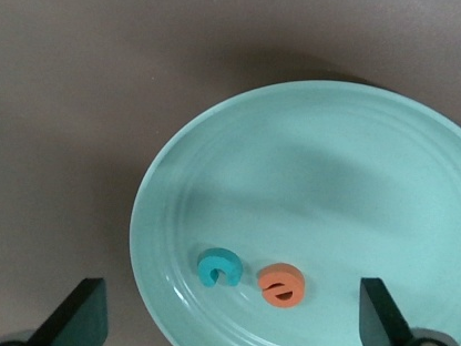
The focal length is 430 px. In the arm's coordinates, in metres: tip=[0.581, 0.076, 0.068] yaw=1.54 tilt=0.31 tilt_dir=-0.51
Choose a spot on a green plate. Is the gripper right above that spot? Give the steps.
Green plate: pixel (345, 181)
Spot straight below the gripper: (262, 192)
Offset right in the picture ≈ 0.044 m
Offset up in the picture ≈ 0.009 m
Picture right, in the arm's axes = (cos(yaw), sin(yaw)) = (cos(1.54), sin(1.54)) = (0.031, 1.000)
Picture up, in the arm's axes = (-sin(yaw), cos(yaw)) = (-1.000, 0.031)
Move = offset right × picture right + offset up × picture up = 0.044 × (0.031, 1.000) + 0.009 × (-1.000, 0.031) = (-0.008, 0.044) m
Target = tip + move = (0.581, 0.076) + (-0.008, 0.044) = (0.573, 0.120) m
Distance to move = √((-0.008)² + 0.044²) = 0.045 m
Lined up (within 0.02 m)? 0.045 ≥ 0.02, so no
